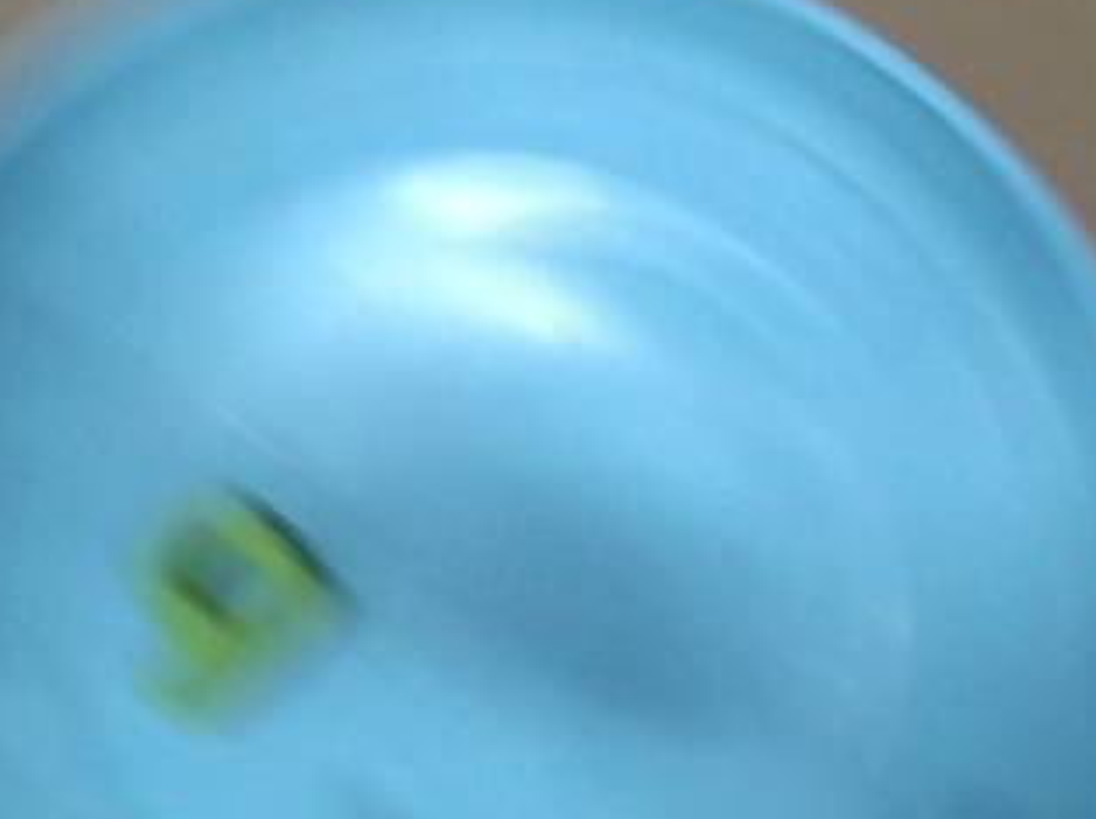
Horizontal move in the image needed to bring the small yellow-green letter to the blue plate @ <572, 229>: right.
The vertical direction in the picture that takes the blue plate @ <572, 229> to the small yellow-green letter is down.
